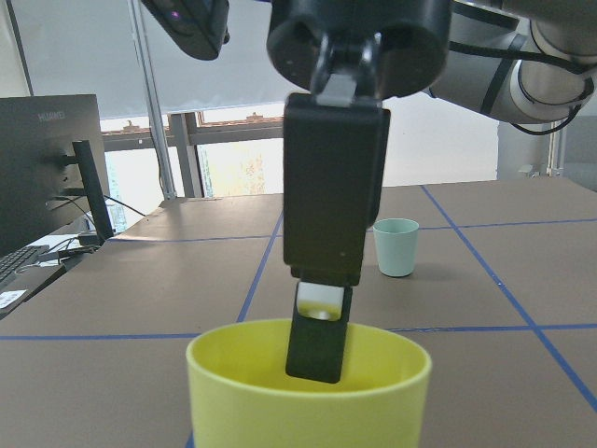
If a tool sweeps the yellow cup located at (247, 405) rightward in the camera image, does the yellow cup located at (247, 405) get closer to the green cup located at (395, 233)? Yes
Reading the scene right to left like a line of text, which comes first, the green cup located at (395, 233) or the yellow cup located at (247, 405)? The green cup
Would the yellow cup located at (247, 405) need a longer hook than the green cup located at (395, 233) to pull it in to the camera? No
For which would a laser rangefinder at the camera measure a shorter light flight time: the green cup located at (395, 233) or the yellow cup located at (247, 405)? The yellow cup
